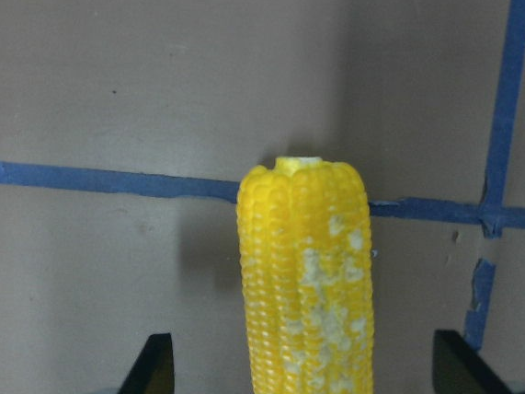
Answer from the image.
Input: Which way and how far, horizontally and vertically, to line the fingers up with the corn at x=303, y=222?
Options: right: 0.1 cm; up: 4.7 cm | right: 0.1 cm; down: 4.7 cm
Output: right: 0.1 cm; up: 4.7 cm
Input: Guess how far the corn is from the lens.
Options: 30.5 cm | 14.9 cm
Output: 14.9 cm
